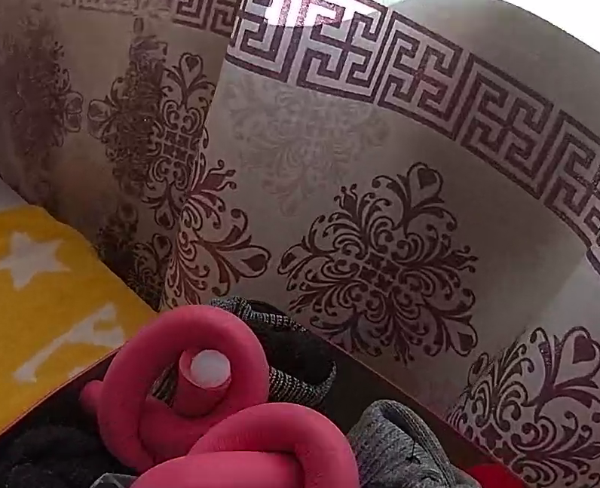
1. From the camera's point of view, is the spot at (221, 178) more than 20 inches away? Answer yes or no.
no
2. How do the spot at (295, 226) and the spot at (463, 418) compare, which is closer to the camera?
the spot at (463, 418)
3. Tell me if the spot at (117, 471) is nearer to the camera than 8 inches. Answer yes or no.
yes
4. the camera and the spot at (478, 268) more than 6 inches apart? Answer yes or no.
yes
